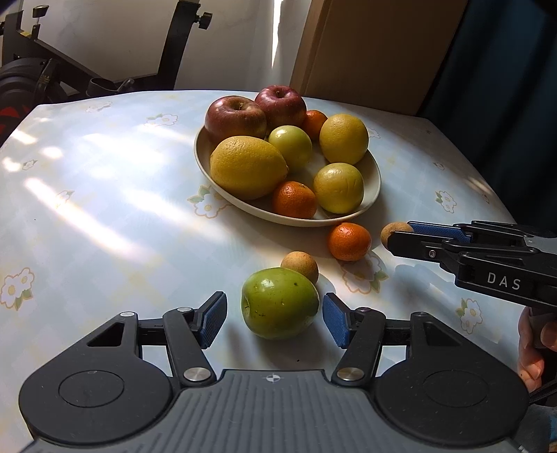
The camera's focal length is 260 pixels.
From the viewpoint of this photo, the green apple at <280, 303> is fourteen centimetres away.
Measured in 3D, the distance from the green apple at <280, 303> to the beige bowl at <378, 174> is nineteen centimetres.
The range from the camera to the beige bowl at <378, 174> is twenty-six centimetres.
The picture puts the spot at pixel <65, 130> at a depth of twenty-six centimetres.
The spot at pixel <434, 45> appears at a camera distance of thirty-seven centimetres.
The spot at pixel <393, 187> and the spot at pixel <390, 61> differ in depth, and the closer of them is the spot at pixel <393, 187>.
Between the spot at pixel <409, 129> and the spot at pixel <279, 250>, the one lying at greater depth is the spot at pixel <409, 129>.
